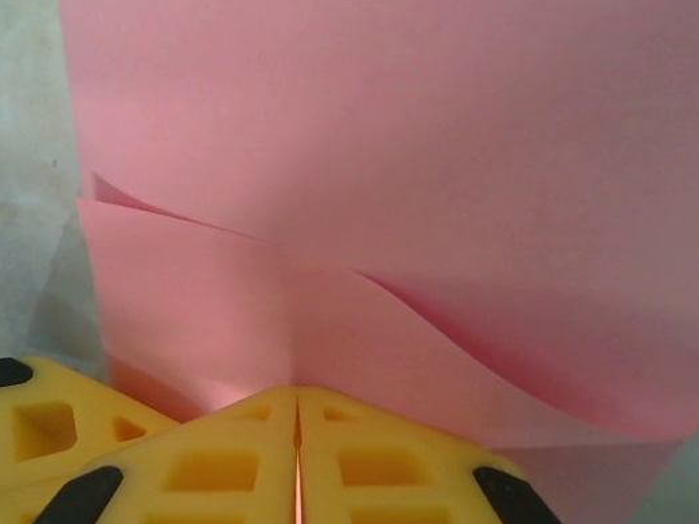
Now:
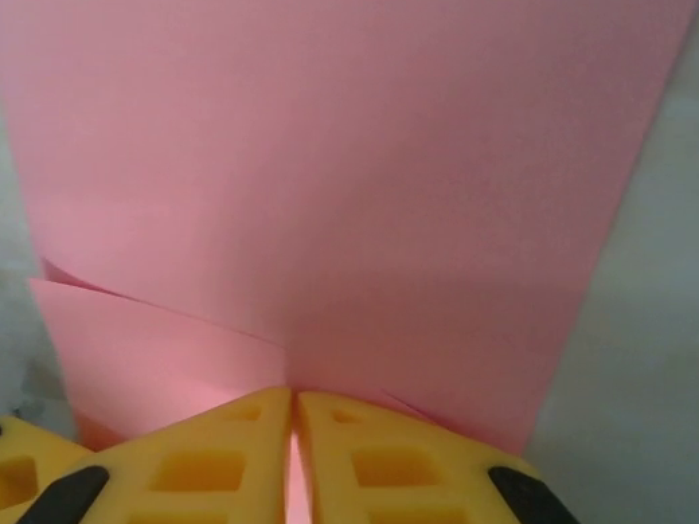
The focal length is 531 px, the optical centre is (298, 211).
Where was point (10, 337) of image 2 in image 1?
[16, 282]
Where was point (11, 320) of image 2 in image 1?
[18, 262]
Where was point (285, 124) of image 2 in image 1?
[358, 22]
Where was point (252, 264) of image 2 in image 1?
[302, 190]
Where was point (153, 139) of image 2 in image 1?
[197, 46]
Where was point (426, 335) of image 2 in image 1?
[503, 268]
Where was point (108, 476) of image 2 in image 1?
on the gripper
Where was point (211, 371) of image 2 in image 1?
[243, 315]
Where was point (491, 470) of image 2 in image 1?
on the gripper
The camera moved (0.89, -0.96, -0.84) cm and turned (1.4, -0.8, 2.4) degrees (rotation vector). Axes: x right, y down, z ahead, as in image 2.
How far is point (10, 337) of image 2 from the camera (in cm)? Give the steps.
In image 1: (16, 282)
Lens distortion: small
With the camera's turn undone = (16, 282) rotated by (-1.4, 0.8, -2.4) degrees = (28, 306)
Shift in y = 306 - 337 = -31 px
Pixels from centre = 306 - 211 = 95 px
Depth = (focal length · move down - pixels from centre · move ahead) / shift = (531 · (-0.96) - 95 · (-0.84)) / (-31) = (-509.76 - (-79.8)) / (-31) = -429.96 / (-31) = 13.9 cm
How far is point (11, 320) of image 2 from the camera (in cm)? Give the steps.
In image 1: (18, 262)
Lens distortion: small
With the camera's turn undone = (18, 262) rotated by (-1.4, 0.8, -2.4) degrees = (29, 286)
Shift in y = 286 - 320 = -34 px
Pixels from centre = 286 - 211 = 75 px
Depth = (focal length · move down - pixels from centre · move ahead) / shift = (531 · (-0.96) - 75 · (-0.84)) / (-34) = (-509.76 - (-63)) / (-34) = -446.76 / (-34) = 13.1 cm
